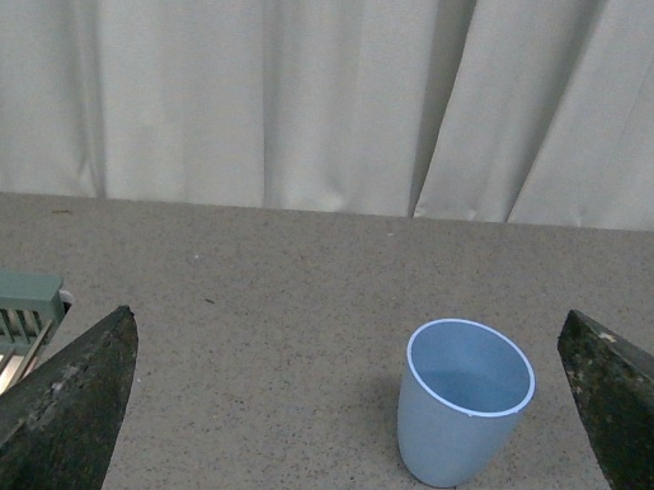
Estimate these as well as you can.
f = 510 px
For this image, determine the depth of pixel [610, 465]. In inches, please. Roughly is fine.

4 inches from the camera.

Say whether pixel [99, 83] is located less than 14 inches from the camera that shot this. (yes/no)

no

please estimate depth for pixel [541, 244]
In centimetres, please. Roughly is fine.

I'd say 66 centimetres.

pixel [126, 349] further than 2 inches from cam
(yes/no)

yes

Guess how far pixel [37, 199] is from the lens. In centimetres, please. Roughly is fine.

The camera is 63 centimetres from pixel [37, 199].

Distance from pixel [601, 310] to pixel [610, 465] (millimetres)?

My estimate is 537 millimetres.

